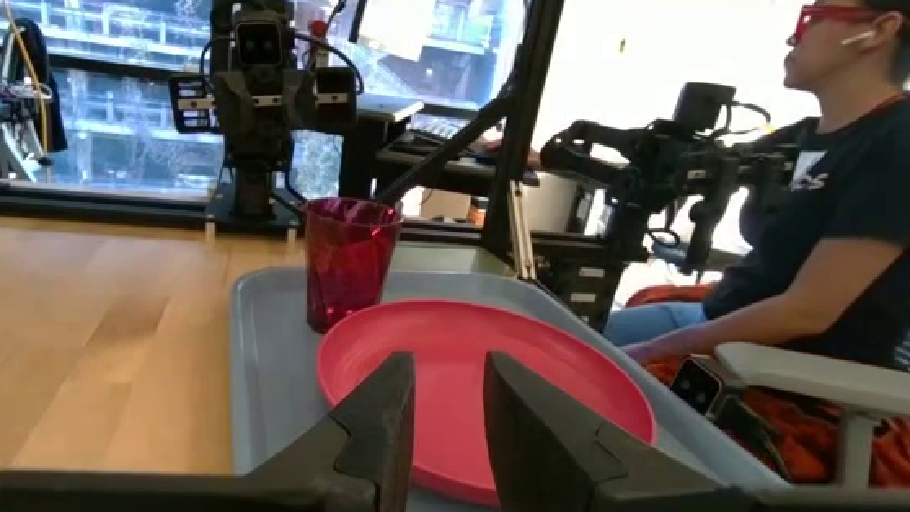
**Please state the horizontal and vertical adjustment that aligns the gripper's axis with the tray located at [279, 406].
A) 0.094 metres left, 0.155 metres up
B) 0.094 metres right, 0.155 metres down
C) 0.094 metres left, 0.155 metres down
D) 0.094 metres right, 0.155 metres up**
C)

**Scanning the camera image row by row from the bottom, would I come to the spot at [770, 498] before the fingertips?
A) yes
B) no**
A)

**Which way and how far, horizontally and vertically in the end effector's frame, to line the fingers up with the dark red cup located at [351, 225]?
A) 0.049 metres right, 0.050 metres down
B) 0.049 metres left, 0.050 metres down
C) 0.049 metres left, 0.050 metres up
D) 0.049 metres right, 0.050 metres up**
B)

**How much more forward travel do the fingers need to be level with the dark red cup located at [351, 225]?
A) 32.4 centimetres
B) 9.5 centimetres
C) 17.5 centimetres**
A)

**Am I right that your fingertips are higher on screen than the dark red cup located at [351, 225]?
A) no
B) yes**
A)

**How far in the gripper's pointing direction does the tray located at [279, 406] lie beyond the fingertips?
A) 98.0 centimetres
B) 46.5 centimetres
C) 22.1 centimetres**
C)

